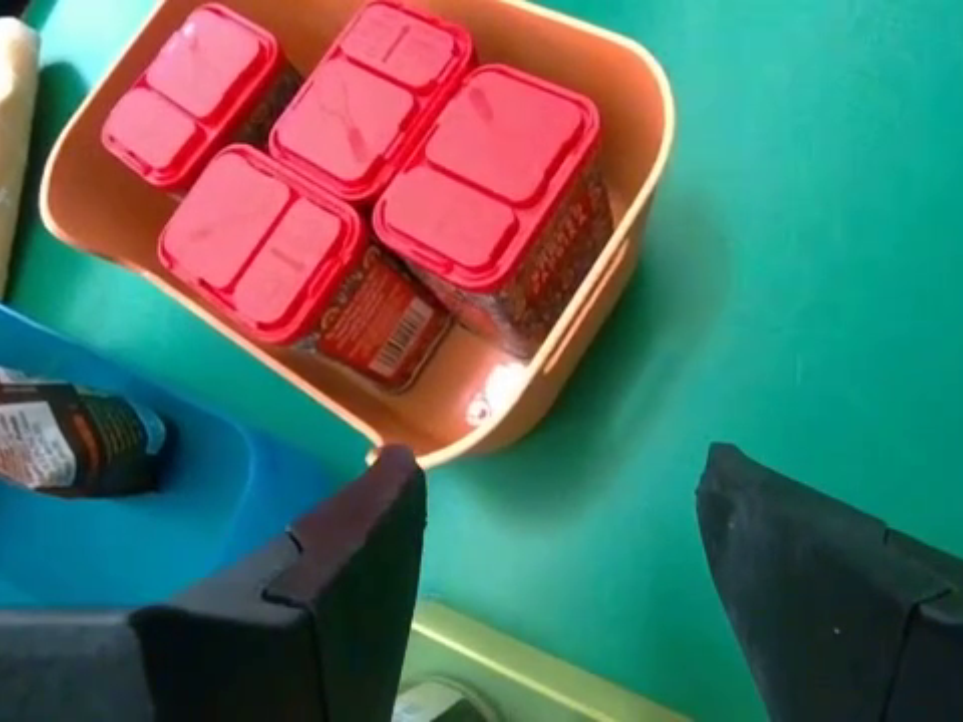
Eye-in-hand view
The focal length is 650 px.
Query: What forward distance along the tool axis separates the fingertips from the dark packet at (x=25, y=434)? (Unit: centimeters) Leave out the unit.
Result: 11.6
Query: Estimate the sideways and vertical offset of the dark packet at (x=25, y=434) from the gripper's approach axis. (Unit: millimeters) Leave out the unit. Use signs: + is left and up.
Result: [184, -47]
